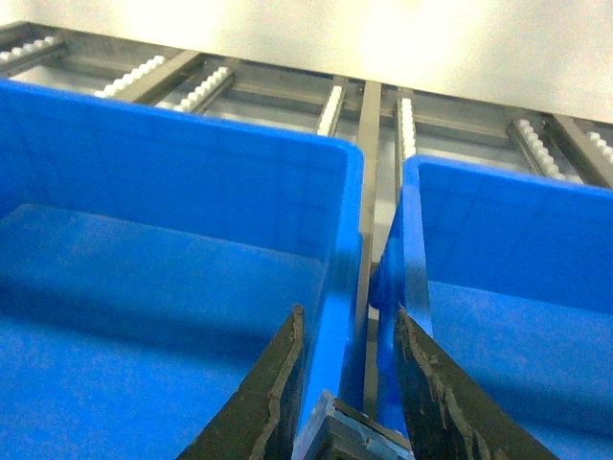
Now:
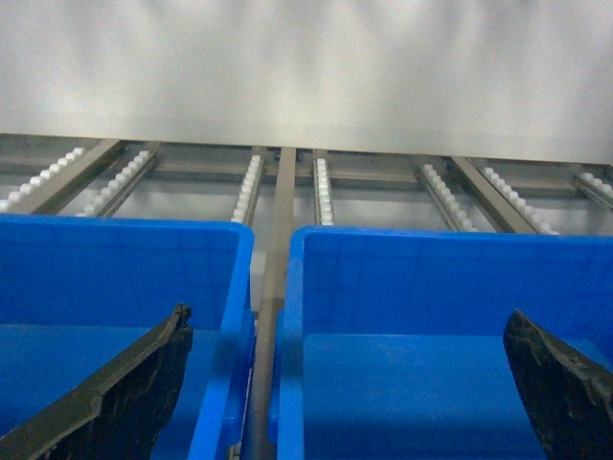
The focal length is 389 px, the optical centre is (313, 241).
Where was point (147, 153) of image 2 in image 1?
[226, 70]
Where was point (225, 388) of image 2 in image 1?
[346, 309]
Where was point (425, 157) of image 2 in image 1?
[522, 111]
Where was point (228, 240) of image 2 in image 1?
[332, 158]
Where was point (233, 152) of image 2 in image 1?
[313, 80]
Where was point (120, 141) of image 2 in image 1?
[200, 54]
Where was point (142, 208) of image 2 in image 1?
hidden
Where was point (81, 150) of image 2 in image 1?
[162, 59]
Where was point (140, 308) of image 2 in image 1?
[225, 219]
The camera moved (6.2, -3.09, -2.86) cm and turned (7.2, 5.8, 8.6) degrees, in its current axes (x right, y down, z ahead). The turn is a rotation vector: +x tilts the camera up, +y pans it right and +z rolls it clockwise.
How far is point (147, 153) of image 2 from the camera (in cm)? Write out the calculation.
In image 1: (226, 70)
Lens distortion: small
With the camera's turn undone = (226, 70) rotated by (-7.2, -5.8, -8.6) degrees = (167, 139)
Disparity in x = 167 - 147 = 20 px
Pixels from centre = 167 - 313 = -146 px
Depth = (focal length * move right - pixels from centre * move ahead) / disparity = (389 * 6.2 - (-146) * (-2.86)) / 20 = (2411.8 - 417.56) / 20 = 1994.24 / 20 = 99.7 cm
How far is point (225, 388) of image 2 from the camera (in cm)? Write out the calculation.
In image 1: (346, 309)
Lens distortion: small
With the camera's turn undone = (346, 309) rotated by (-7.2, -5.8, -8.6) degrees = (321, 357)
Disparity in x = 321 - 225 = 96 px
Pixels from centre = 321 - 313 = 8 px
Depth = (focal length * move right - pixels from centre * move ahead) / disparity = (389 * 6.2 - 8 * (-2.86)) / 96 = (2411.8 - (-22.88)) / 96 = 2434.68 / 96 = 25.4 cm
